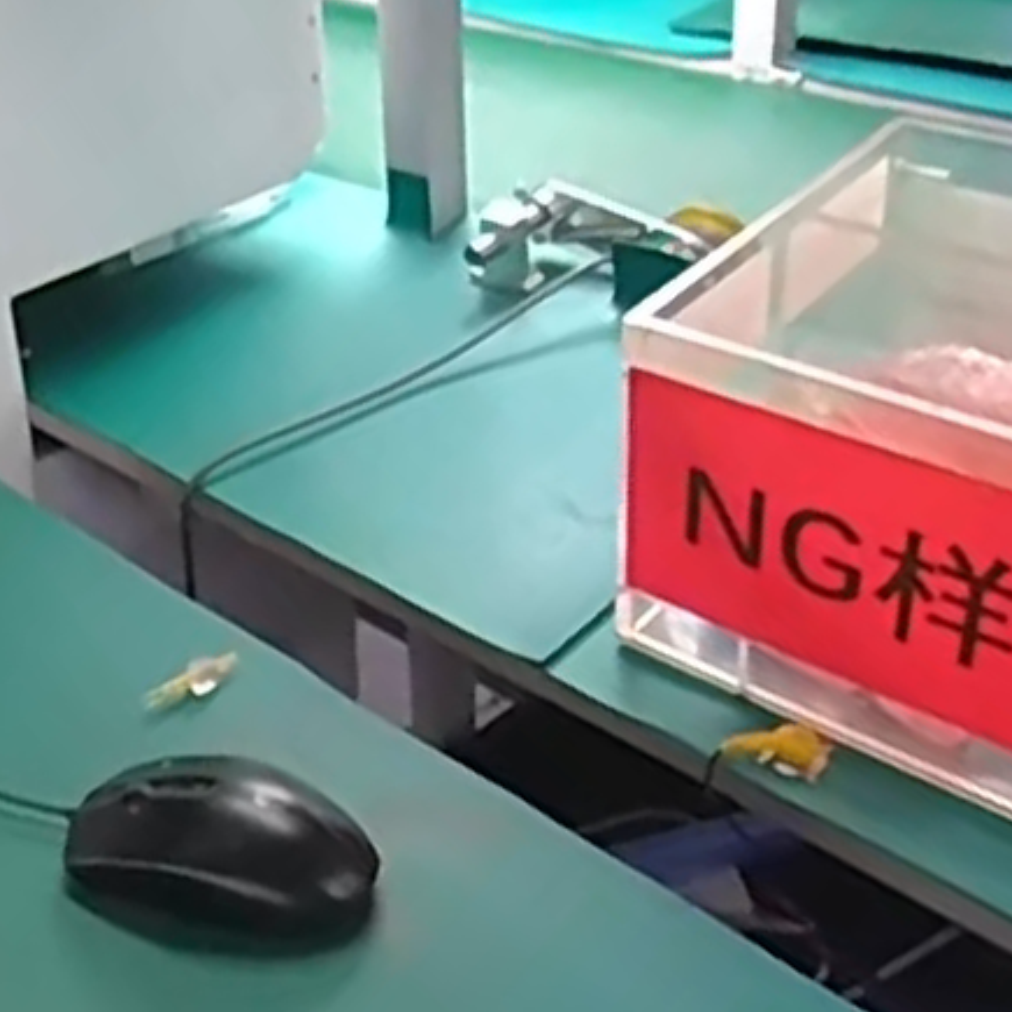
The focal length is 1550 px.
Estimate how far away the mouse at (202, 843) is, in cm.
57.0
